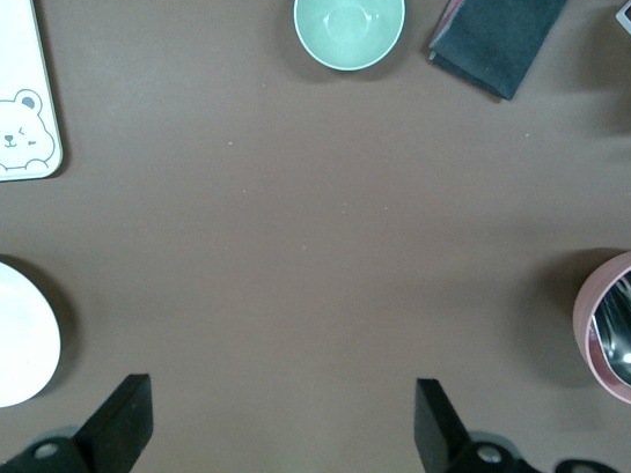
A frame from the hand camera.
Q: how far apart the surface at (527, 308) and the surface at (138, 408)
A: around 584 mm
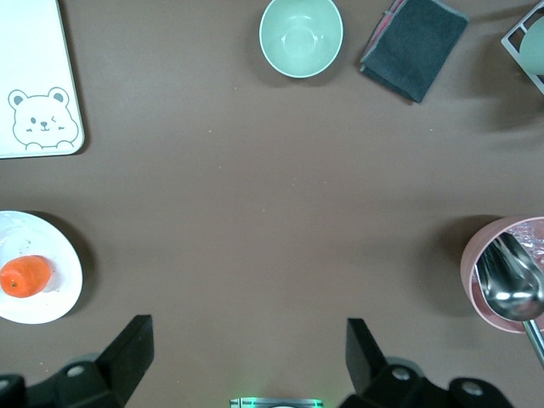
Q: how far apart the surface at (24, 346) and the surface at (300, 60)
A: around 787 mm
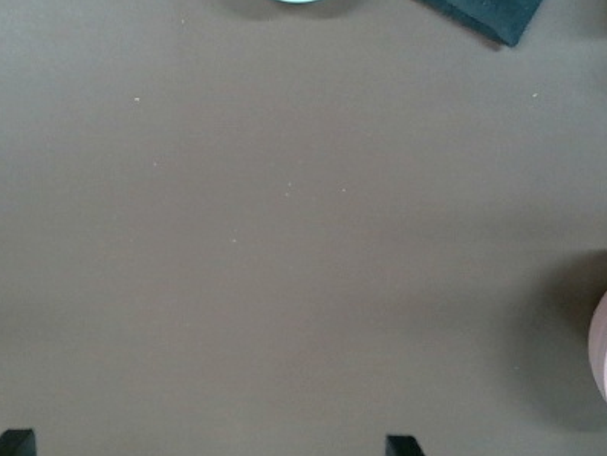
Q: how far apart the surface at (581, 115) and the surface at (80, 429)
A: around 606 mm
